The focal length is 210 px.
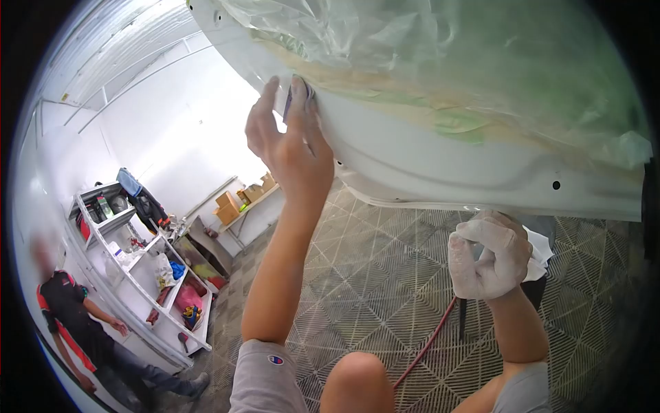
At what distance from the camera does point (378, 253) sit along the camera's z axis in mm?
1270

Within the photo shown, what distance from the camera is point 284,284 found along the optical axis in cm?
25.9

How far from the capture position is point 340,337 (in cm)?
90.4

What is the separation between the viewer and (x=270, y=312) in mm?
259

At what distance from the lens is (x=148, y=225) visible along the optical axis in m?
1.64

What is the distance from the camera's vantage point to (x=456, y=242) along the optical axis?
0.15 meters

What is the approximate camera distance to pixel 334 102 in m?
0.19

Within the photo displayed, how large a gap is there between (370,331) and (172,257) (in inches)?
89.38

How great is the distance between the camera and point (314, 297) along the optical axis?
1.21m

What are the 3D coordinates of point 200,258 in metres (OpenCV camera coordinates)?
(-1.480, 0.506, 1.862)

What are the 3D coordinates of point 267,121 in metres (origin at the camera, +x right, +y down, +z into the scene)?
(-0.074, -0.093, 0.197)

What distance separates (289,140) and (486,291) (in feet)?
0.78

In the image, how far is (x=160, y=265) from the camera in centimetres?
138.2

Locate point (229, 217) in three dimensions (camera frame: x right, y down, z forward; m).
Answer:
(-1.341, 0.075, 2.340)

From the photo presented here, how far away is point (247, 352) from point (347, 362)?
0.705 feet
